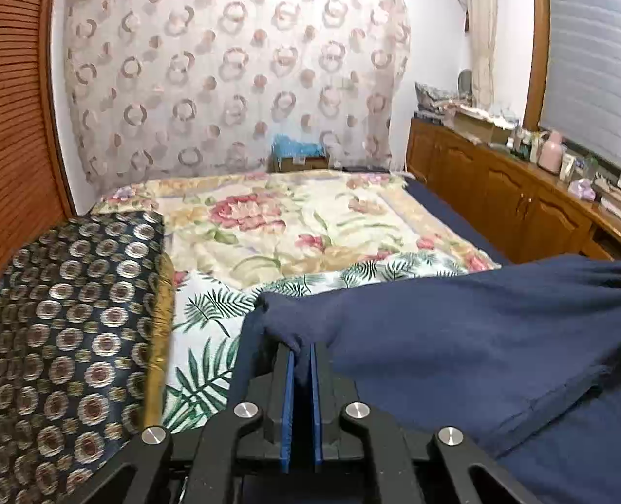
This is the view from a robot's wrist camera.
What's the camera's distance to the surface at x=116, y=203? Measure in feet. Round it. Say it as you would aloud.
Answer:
three feet
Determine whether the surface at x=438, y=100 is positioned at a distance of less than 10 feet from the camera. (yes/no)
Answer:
yes
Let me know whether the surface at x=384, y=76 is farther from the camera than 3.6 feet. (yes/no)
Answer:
yes
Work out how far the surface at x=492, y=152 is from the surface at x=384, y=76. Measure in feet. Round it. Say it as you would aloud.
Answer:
three feet
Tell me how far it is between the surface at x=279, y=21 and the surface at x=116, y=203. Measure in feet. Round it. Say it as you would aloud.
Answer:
five feet
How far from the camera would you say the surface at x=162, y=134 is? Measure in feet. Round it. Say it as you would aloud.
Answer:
five feet
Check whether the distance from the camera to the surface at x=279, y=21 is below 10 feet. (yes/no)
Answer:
yes
